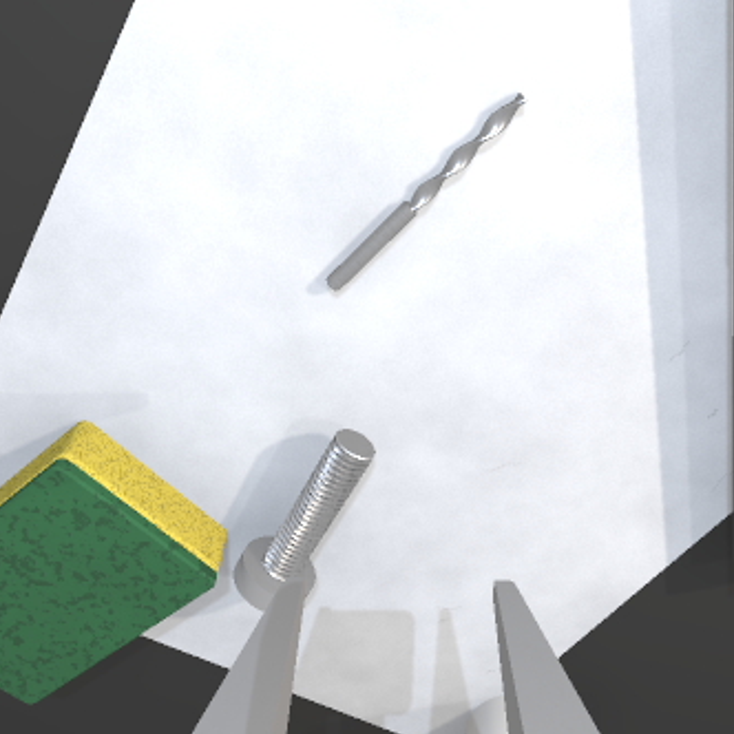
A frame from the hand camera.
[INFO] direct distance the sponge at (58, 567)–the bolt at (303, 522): 0.089 m
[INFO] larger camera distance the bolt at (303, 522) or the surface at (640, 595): The surface at (640, 595)
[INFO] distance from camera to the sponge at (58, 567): 0.259 m
